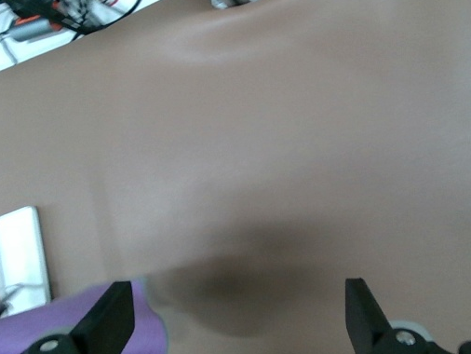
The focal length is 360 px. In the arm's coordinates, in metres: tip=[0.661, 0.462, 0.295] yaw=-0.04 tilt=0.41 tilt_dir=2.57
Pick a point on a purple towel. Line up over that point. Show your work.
Purple towel: at (5, 337)
Going straight down, the gripper lands at: (339, 221)
Offset right in the picture ≈ -0.276 m
Offset up in the picture ≈ -0.092 m
Picture right, in the arm's axes = (cos(yaw), sin(yaw)) = (cos(-0.04), sin(-0.04)) = (0.999, -0.040)
Picture up, in the arm's axes = (-sin(yaw), cos(yaw)) = (0.040, 0.999)
Move = offset right × picture right + offset up × picture up = -0.276 × (0.999, -0.040) + (-0.092) × (0.040, 0.999) = (-0.279, -0.081) m
Goal = tip + move = (0.661, 0.462) + (-0.279, -0.081) = (0.382, 0.381) m
Length of the move = √((-0.279)² + (-0.081)²) = 0.291 m
Lined up already (within 0.02 m)? 0.291 ≥ 0.02, so no
